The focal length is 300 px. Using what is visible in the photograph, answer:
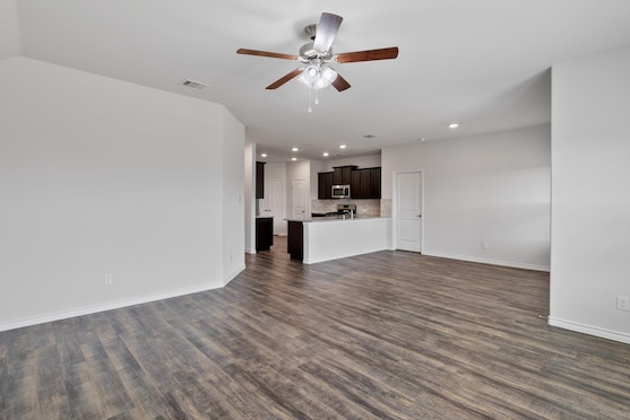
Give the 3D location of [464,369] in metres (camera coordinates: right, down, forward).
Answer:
(1.16, 1.24, 2.37)

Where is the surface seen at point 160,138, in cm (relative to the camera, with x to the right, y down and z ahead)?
(-203, -94, 397)

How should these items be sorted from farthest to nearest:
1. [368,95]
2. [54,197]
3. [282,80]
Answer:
1. [368,95]
2. [54,197]
3. [282,80]

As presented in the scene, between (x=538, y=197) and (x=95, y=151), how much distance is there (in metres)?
7.17

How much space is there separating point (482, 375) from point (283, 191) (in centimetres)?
942

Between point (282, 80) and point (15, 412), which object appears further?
point (282, 80)

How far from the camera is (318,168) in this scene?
1060 centimetres

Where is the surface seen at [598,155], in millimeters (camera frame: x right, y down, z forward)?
(2706, -523, 2903)

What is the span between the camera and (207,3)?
2.19 m

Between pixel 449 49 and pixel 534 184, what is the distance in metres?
4.32

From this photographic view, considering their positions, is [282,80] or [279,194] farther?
[279,194]

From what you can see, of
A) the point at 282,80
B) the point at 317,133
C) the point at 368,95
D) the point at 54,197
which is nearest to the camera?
the point at 282,80

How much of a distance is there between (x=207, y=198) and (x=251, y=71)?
1943mm

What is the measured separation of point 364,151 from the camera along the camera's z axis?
876 centimetres

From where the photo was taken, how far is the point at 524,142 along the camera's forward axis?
594 centimetres

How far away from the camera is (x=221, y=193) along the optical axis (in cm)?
455

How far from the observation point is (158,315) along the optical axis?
11.3 ft

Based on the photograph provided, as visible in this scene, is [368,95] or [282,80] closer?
[282,80]

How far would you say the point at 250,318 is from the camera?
3.36 metres

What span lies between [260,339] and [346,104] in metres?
3.34

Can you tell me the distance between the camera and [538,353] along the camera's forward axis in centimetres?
262

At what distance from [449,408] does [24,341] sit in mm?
3626

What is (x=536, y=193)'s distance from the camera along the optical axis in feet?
19.1
